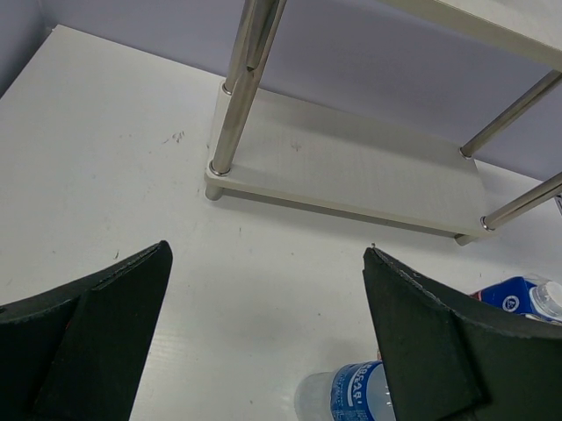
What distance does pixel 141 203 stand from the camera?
0.47 metres

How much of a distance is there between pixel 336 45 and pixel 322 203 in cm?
28.1

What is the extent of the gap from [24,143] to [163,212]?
21.0 cm

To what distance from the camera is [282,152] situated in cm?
51.4

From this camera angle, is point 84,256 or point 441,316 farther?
point 84,256

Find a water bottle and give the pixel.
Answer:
(347, 396)

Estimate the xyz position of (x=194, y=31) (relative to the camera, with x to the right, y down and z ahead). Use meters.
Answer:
(-0.146, -0.312, 0.586)

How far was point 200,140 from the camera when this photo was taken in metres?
0.56

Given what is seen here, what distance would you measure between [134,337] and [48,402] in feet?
0.13

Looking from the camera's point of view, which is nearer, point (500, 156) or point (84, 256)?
point (84, 256)

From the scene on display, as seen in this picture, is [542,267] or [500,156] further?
[500,156]

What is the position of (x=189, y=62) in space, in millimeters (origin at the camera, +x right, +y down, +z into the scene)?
(-169, -281, 638)

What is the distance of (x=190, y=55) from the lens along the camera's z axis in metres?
0.63

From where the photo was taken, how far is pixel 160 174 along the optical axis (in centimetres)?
50.4

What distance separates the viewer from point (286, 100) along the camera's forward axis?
57.7 cm

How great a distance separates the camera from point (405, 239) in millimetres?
592

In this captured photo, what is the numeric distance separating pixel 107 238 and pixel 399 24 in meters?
0.54

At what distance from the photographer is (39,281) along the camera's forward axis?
389 millimetres
